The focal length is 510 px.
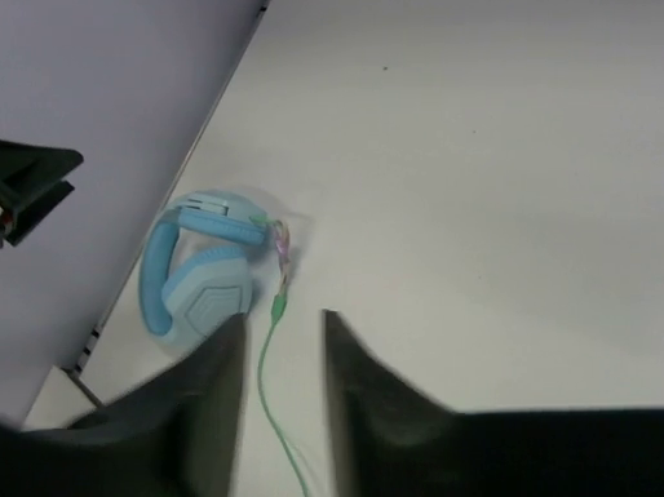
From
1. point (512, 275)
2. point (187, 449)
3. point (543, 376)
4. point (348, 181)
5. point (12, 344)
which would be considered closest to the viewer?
point (187, 449)

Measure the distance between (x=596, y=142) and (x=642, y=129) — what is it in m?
0.033

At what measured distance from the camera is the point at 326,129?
631mm

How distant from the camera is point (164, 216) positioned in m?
0.618

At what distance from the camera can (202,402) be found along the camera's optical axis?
82mm

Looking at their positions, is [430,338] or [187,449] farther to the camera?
[430,338]

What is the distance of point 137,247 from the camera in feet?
2.700

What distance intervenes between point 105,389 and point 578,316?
1.943ft

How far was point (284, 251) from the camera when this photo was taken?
0.573 m

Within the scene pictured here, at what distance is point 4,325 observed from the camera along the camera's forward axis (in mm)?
705

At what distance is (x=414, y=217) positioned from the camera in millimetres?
508

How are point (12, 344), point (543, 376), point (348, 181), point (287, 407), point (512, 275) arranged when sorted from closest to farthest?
point (543, 376) → point (512, 275) → point (287, 407) → point (348, 181) → point (12, 344)

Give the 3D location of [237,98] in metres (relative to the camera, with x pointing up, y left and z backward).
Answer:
(0.228, 0.145, -0.773)

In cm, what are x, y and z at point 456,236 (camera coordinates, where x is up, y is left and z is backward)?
(1.1, -11.3, -47.4)

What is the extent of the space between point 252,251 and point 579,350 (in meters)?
0.372

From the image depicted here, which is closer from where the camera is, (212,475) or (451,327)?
(212,475)

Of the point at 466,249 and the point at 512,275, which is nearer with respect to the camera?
the point at 512,275

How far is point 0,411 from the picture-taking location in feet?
2.398

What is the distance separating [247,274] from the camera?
0.544 m

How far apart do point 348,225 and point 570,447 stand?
52.0 centimetres

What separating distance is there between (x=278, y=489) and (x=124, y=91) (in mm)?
597

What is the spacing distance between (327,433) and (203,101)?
1.959 ft

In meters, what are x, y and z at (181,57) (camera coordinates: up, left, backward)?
(0.302, 0.238, -0.796)
